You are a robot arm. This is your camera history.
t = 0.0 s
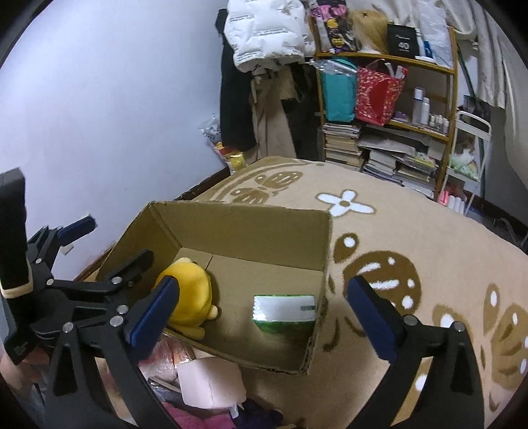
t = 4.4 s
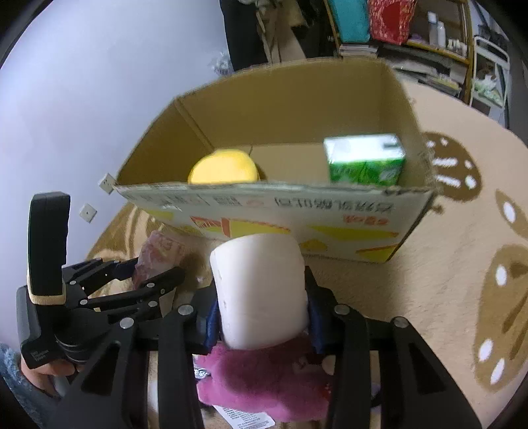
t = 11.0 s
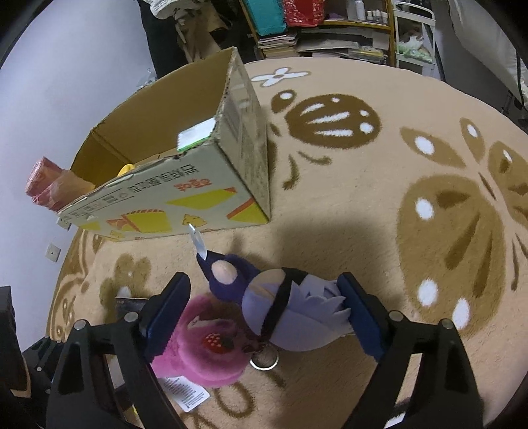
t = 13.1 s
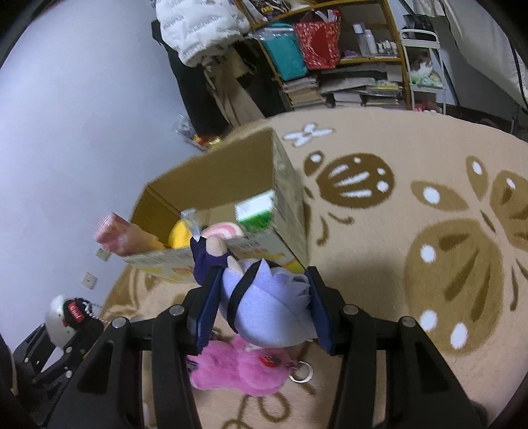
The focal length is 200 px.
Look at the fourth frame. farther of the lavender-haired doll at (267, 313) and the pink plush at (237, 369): the pink plush
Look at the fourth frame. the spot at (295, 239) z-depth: 203 mm
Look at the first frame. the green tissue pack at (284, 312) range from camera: 158 mm
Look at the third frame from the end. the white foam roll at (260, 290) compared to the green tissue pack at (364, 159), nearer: the white foam roll
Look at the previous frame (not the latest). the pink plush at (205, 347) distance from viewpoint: 106 mm
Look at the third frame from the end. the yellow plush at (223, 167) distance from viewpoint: 203 mm
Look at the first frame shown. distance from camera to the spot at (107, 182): 830 mm
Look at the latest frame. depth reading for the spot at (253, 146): 252 mm
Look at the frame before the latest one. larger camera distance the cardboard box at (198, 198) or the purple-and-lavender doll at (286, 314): the cardboard box
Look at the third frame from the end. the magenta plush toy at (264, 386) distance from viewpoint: 94 mm
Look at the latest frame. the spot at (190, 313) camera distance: 73 mm
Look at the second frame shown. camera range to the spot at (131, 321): 62 mm
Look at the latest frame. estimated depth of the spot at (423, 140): 258 mm
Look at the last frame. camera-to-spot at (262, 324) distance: 89 mm
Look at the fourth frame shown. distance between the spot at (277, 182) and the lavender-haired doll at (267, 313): 120 mm
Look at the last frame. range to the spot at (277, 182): 180 mm
